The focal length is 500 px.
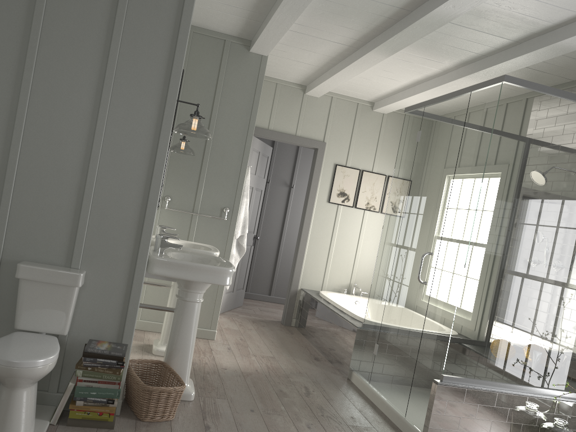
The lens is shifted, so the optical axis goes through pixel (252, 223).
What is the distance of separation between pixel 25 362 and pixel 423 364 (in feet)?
7.90

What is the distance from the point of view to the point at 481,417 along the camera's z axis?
10.1 feet

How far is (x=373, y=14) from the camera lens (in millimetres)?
3499

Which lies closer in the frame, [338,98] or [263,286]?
[338,98]

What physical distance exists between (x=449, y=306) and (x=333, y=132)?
10.3 ft

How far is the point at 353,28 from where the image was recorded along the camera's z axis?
3.80 m

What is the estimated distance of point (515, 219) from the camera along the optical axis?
3.08m

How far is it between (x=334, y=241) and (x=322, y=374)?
79.0 inches

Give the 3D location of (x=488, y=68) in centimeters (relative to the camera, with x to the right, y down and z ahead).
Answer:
(182, -120, 384)

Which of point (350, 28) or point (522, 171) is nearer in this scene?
point (522, 171)

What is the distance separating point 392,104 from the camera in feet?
17.8

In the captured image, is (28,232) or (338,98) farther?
(338,98)

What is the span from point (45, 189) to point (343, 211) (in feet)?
12.9

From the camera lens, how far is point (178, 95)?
294 cm

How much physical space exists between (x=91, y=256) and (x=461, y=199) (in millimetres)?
2297

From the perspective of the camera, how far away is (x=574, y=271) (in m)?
3.19

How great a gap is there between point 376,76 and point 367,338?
2.53 metres

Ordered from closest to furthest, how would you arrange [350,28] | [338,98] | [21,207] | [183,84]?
[21,207] < [350,28] < [183,84] < [338,98]

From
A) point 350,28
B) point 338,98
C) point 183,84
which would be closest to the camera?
point 350,28

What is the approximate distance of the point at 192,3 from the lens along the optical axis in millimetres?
2713

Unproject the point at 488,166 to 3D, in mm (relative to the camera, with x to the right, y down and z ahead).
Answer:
(1432, -350, 3025)

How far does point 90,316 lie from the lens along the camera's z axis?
2732mm

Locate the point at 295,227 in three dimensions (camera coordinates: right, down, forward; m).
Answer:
(0.61, 0.05, 7.17)
